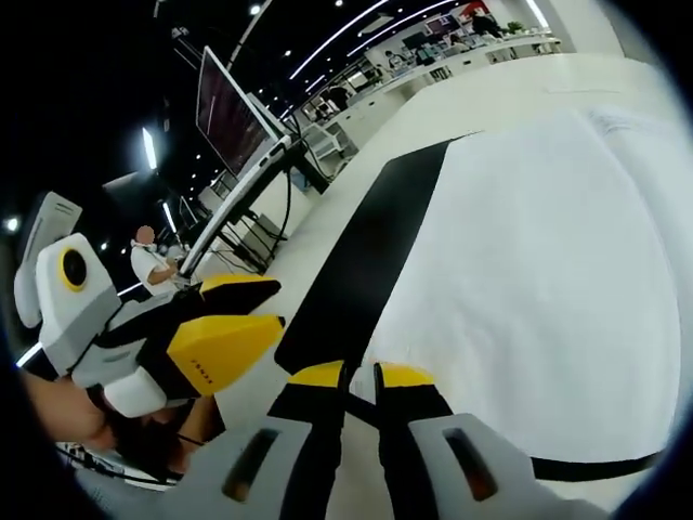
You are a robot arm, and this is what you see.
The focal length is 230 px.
depth to pixel (500, 223) (inches) = 5.1
depth of pixel (425, 434) (inches) = 1.9
pixel (437, 261) depth (inches) = 5.9
depth at pixel (227, 329) (inches) = 2.9
estimated depth of pixel (311, 108) (inches) = 177.3
